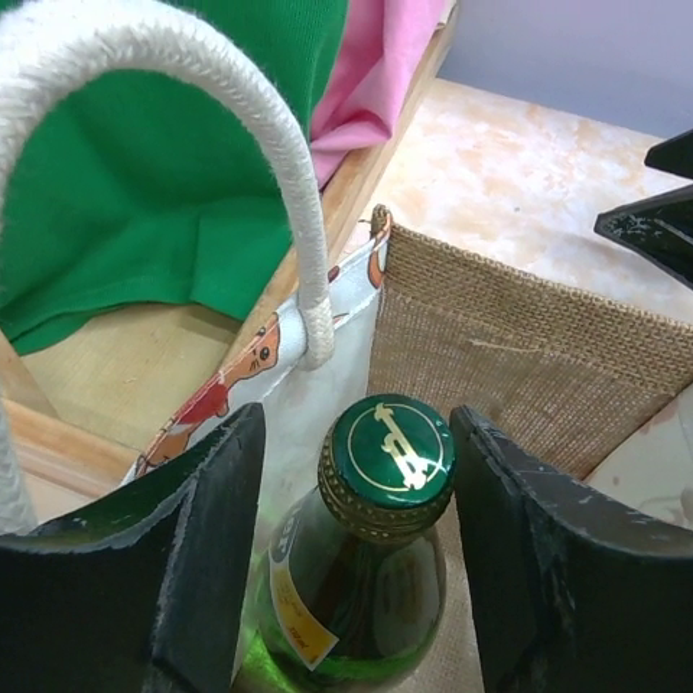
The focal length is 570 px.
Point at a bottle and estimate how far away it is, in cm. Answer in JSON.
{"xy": [351, 592], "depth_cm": 14.8}
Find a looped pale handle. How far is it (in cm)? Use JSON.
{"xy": [46, 46], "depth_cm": 5.9}
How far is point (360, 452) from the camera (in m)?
0.105
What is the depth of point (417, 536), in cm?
11.2
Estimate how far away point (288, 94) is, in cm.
26.7
